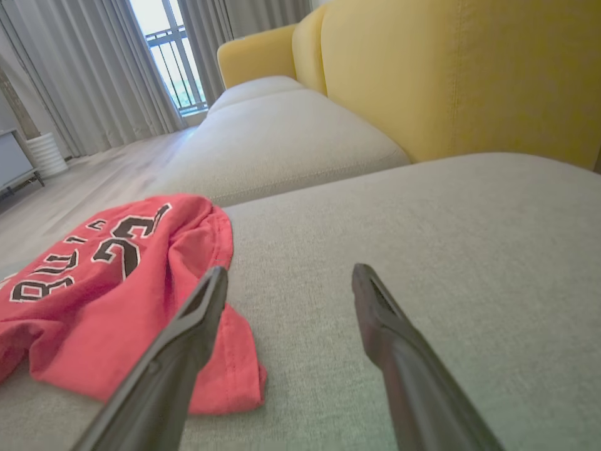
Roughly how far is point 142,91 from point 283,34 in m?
1.767

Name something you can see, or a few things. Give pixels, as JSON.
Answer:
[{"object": "garment", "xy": [121, 281]}]

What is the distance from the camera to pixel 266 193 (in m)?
0.578

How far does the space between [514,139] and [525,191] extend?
0.274 meters

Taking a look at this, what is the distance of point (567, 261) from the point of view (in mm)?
212

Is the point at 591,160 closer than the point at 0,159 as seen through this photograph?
Yes

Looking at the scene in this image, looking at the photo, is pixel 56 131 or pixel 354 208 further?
pixel 56 131

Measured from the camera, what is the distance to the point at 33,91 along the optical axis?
3.059m

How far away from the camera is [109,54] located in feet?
10.181

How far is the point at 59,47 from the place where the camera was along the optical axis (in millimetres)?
2994

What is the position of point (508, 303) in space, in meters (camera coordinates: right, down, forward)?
(0.126, 0.048, 0.189)

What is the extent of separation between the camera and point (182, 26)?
126.45 inches

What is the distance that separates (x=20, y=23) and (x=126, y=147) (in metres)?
1.454

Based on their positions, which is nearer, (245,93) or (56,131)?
(245,93)

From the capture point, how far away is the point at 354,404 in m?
0.150

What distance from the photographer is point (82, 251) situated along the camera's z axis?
0.961 feet

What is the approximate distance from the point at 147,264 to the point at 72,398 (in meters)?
0.099

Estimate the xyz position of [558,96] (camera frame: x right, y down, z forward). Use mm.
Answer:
(400, -200, 498)
